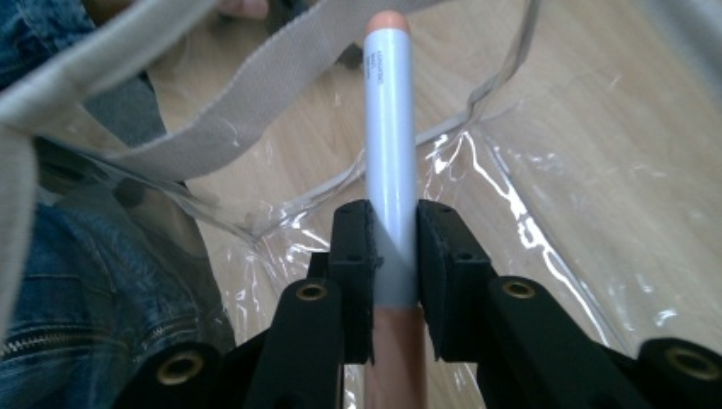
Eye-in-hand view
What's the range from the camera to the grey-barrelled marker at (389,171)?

around 117 mm

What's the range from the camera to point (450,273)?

around 77 mm

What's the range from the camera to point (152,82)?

around 336 mm

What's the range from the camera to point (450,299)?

around 77 mm

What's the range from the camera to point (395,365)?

around 91 mm

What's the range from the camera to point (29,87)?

around 78 mm

